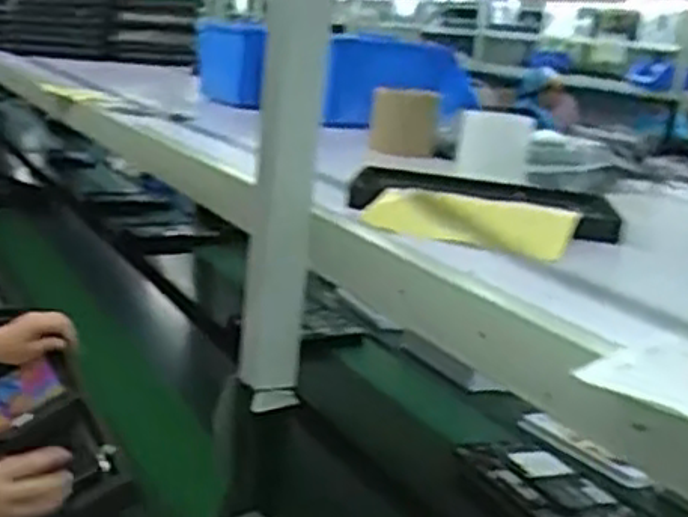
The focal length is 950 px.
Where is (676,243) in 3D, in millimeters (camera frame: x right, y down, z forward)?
(429, -18, 1262)

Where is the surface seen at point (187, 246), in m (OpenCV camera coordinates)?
(-0.481, -0.037, 2.892)

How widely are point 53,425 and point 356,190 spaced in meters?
0.549

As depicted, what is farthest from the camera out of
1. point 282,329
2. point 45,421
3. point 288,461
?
point 288,461

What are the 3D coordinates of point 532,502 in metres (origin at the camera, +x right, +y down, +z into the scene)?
(0.267, 0.348, 1.351)

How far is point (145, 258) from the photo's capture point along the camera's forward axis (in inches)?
114.56

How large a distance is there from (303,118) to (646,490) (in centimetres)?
89.6

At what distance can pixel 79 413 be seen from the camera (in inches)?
46.32

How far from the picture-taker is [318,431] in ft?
4.451

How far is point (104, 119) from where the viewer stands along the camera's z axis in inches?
64.85

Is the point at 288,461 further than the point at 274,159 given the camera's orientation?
Yes

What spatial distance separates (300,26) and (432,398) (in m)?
1.170

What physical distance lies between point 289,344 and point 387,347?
3.958ft

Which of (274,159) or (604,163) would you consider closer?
(274,159)

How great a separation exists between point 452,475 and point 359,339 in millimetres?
745

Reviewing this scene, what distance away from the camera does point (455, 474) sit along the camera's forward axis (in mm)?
1364

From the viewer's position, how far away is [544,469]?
150.1 cm

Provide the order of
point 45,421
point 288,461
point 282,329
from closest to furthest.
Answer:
point 282,329, point 45,421, point 288,461

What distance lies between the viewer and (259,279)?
897mm

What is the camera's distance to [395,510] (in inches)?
53.96

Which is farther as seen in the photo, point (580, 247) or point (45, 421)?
point (45, 421)

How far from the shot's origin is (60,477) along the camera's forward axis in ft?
3.144

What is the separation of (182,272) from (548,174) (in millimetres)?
1583
